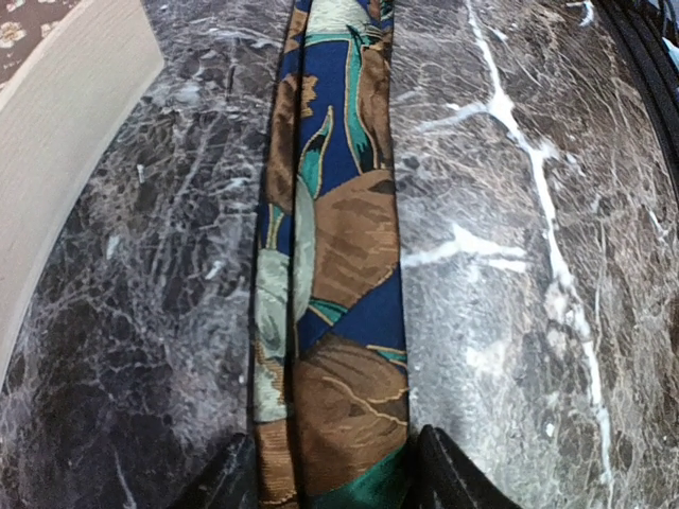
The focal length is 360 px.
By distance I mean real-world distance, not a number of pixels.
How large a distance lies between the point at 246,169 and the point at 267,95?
0.03 m

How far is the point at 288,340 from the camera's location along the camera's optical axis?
0.10m

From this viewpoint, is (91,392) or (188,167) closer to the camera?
(91,392)

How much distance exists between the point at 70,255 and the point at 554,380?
7.01 inches

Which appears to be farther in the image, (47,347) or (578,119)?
(578,119)

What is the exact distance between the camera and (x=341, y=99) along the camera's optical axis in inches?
5.00

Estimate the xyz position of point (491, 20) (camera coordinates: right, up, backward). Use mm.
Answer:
(88, 128, -156)

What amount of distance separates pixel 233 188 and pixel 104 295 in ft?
0.19

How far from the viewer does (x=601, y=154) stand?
0.437ft

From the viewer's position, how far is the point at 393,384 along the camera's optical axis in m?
0.10

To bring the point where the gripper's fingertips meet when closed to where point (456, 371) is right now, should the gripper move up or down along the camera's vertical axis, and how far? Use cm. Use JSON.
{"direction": "up", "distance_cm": 1.8}

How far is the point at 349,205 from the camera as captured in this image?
0.374ft

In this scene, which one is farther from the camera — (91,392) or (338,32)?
(338,32)

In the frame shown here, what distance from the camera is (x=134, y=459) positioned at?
0.302ft

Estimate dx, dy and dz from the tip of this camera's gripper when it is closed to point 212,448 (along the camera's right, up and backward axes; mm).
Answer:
(-38, -4, -3)

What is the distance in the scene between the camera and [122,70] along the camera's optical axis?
112 mm

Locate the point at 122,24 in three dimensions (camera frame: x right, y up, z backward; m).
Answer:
(-0.077, 0.085, -0.100)

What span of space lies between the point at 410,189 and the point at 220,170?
67 mm

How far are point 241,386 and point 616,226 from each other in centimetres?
16.0

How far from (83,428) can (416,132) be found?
0.526 ft

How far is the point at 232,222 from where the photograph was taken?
0.382ft

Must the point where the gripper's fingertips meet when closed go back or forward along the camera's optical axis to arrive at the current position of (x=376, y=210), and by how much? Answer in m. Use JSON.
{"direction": "forward", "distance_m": 0.022}

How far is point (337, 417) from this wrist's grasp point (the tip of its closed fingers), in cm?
1.0

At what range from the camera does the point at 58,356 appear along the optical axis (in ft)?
0.33

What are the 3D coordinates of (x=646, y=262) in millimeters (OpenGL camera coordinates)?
(140, -3, -119)
